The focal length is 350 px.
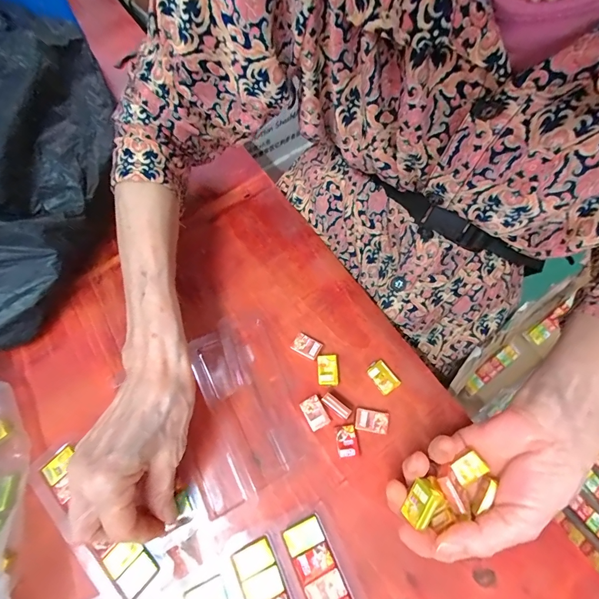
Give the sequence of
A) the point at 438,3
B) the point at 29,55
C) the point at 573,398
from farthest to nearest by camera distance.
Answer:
the point at 29,55 → the point at 573,398 → the point at 438,3

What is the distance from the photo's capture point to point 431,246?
12.07 inches

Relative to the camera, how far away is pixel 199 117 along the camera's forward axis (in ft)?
0.943

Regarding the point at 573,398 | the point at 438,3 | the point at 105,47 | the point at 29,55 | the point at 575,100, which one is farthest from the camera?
the point at 105,47

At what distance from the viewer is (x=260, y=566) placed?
24.6 centimetres

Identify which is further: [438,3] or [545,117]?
[545,117]

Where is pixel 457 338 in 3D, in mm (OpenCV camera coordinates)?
(170, 42, 376)

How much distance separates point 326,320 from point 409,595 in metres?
0.208

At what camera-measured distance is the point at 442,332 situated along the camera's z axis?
377mm

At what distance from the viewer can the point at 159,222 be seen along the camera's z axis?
0.272 m

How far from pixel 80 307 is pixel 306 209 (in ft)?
0.820

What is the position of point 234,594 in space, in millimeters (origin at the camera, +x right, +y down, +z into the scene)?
(-45, 204, 241)

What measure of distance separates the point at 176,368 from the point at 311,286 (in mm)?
151

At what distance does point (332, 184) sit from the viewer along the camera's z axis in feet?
1.148

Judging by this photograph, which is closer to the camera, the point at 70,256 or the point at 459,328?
the point at 70,256

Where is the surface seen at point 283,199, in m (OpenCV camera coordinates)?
(-0.017, -0.109, 0.379)

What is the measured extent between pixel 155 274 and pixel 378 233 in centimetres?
20.2

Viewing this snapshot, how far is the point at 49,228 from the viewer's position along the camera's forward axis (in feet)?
0.993

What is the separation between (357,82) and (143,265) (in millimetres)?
205

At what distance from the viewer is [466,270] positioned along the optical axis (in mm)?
329

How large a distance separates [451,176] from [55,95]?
0.359 metres

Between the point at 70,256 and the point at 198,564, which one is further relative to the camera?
the point at 70,256

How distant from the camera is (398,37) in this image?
0.182 meters
